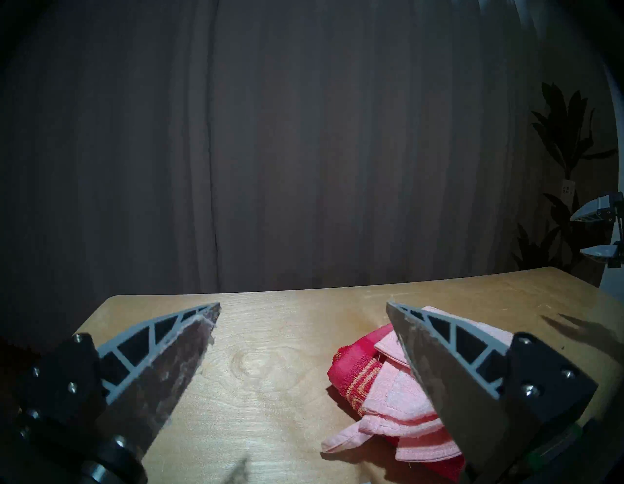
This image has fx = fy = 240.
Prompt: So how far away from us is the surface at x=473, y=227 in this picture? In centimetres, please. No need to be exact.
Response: ~113 centimetres

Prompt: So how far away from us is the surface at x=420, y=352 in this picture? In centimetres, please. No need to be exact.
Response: ~8 centimetres

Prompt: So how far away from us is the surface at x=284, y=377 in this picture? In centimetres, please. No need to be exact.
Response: ~26 centimetres

